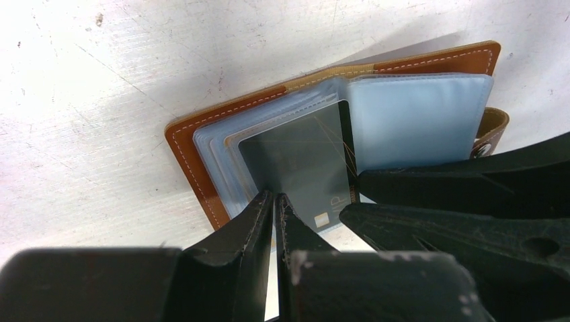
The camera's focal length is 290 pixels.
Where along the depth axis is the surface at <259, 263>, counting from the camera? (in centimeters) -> roughly 10.0 centimeters
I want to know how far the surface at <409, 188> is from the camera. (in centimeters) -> roughly 15.6 centimeters
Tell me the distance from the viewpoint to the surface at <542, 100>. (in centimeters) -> roughly 21.2 centimeters
